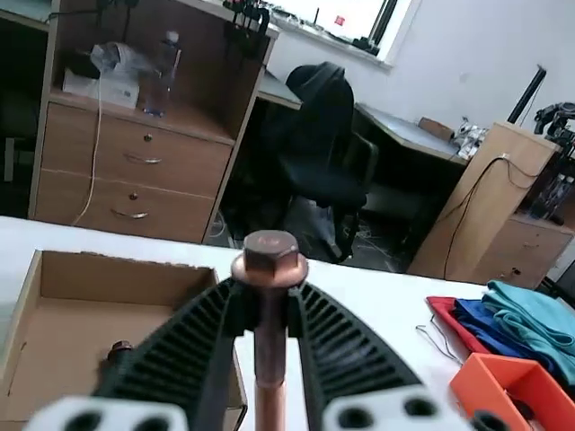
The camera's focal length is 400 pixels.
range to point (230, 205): 2.4 meters.
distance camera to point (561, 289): 2.5 meters.
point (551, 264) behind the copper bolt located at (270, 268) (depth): 2.0 meters.
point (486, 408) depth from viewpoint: 0.4 meters.
